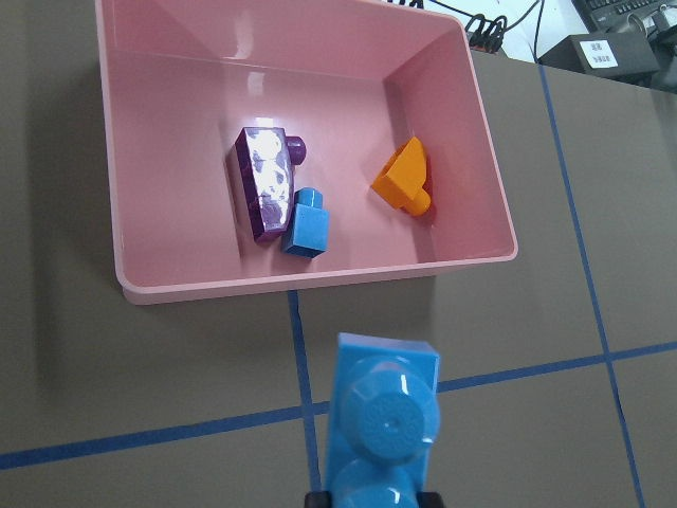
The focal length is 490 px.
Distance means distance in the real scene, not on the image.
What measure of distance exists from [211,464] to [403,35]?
420 millimetres

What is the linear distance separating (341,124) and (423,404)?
406mm

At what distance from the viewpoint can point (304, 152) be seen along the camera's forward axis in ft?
1.48

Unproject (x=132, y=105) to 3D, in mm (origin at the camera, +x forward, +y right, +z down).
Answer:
(415, -174, -128)

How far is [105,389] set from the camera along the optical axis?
356 mm

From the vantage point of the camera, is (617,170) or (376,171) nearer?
(376,171)

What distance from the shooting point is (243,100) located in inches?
18.24

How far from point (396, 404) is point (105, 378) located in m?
0.29

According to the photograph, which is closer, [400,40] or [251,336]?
[251,336]

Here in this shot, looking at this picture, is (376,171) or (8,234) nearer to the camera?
(8,234)

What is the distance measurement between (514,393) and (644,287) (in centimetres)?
28.6

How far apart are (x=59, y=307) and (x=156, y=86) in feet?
0.67

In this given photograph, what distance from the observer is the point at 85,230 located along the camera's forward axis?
0.38 meters

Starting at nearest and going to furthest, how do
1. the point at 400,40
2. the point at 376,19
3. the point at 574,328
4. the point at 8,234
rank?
the point at 8,234, the point at 376,19, the point at 400,40, the point at 574,328

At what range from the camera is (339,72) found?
1.691ft

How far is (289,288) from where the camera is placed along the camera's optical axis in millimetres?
412

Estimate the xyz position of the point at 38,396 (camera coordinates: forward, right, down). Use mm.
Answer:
(337, -207, 96)

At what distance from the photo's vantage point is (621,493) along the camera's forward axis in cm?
55.1

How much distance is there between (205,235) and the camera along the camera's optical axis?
416mm

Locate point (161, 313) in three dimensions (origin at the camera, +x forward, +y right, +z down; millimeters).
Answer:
(386, -139, 45)

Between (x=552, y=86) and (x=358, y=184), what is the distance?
37.3cm

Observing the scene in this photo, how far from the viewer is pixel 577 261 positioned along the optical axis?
61.4 cm

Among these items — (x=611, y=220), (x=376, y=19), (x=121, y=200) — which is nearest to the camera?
(x=121, y=200)
